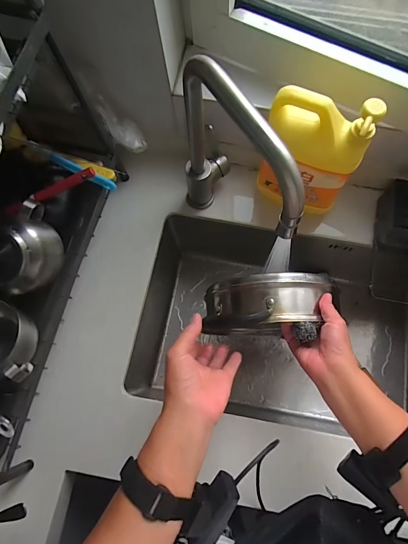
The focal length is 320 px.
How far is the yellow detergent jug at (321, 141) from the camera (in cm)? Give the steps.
Endpoints: (327, 96), (305, 213)
Real span ≈ 18.1 cm
Span in the image = √((327 - 305)² + (213 - 96)²) = 119 px
Distance = focal length × real span / span in the image = 320 × 18.1 / 119 = 48.7 cm
